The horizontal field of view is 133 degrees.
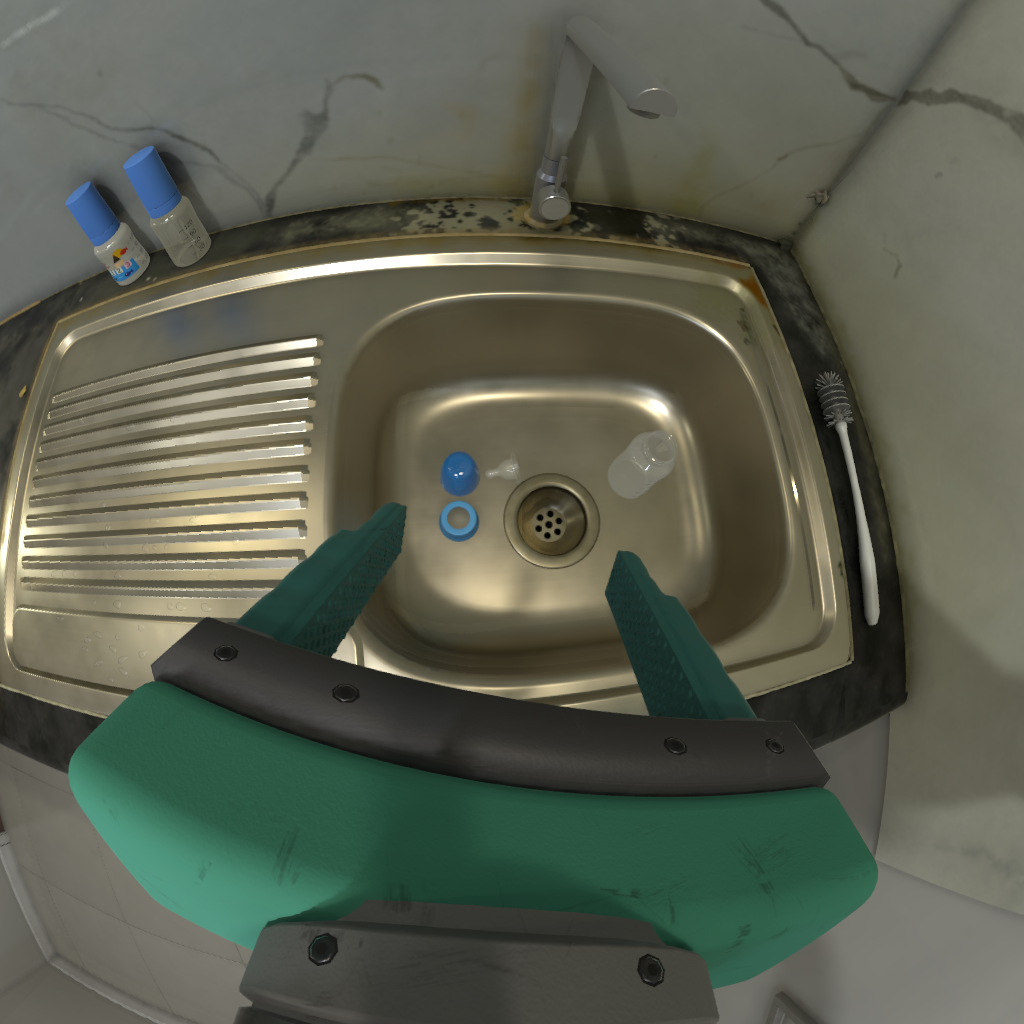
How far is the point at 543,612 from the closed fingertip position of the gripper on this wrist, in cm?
30.3

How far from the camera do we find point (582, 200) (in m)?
0.456

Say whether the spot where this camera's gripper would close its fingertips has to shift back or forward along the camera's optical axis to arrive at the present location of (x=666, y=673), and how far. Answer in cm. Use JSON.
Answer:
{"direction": "back", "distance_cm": 8.4}

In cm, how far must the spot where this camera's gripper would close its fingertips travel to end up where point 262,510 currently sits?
25.2

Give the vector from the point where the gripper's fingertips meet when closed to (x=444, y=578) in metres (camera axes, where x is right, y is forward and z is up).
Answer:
(-0.075, 0.283, -0.056)

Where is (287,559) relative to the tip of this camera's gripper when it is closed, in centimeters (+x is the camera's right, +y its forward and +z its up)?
(-18.2, 12.1, -2.0)

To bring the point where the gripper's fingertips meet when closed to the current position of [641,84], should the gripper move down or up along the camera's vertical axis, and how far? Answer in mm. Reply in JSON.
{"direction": "up", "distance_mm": 262}

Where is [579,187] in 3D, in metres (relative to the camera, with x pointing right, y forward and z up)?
(0.083, 0.435, 0.397)

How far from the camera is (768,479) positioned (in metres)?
0.419

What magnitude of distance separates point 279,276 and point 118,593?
37.2 centimetres

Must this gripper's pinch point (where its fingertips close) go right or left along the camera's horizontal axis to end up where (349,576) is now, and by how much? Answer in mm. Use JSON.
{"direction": "left", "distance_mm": 49}

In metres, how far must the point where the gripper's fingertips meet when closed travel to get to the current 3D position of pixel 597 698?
0.184

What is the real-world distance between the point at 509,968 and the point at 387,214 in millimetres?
578

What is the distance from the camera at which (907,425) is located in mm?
359

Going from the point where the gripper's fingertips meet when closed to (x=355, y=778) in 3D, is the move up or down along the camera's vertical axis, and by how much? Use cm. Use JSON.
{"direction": "down", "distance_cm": 1.7}

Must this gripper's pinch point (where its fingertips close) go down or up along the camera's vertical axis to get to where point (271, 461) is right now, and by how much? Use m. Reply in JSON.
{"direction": "up", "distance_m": 0.063}

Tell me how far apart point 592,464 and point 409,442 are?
0.745ft

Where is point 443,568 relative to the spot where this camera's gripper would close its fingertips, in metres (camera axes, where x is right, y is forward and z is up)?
(-0.076, 0.286, -0.045)

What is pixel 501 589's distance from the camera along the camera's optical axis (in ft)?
1.622

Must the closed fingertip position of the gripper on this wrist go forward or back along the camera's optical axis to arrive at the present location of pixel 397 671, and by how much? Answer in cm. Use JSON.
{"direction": "forward", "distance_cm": 11.4}
